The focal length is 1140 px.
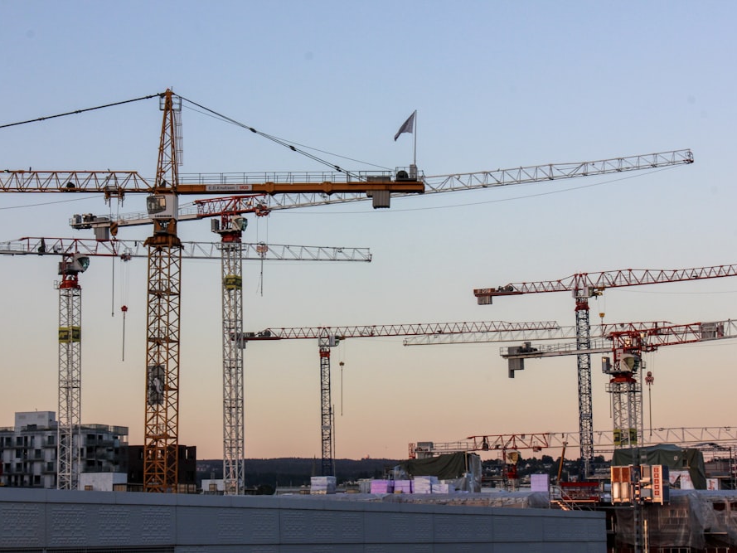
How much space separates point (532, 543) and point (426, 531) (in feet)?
27.8

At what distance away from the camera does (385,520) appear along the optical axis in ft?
155

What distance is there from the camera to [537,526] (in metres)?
55.9

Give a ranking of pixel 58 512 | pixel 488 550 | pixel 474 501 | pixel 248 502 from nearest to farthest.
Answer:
1. pixel 58 512
2. pixel 248 502
3. pixel 488 550
4. pixel 474 501

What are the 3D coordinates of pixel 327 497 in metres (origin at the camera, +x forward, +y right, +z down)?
(74.11, -2.65, 14.36)

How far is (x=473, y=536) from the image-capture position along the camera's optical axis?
51.8 meters

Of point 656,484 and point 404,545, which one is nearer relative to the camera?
point 404,545

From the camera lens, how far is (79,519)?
34958 millimetres

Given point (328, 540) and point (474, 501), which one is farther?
point (474, 501)

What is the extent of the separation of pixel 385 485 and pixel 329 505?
3504 cm

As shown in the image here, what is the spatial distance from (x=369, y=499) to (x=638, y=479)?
58.6 feet

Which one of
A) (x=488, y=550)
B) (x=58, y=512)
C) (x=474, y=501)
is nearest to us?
(x=58, y=512)

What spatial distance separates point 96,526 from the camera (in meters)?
35.4

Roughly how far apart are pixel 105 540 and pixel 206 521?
15.0 feet

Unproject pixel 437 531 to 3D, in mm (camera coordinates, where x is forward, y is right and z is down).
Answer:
(49840, 3010, 11135)

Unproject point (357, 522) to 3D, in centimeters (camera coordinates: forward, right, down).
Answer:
(4600, -44, 995)

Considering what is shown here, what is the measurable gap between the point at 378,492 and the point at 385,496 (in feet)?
26.0

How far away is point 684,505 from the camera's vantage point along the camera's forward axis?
74864mm

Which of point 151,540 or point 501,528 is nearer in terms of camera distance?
point 151,540

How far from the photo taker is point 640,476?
5984 cm

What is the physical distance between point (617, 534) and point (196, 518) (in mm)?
42883

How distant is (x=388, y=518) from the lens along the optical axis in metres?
47.5

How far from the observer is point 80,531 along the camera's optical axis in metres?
35.0
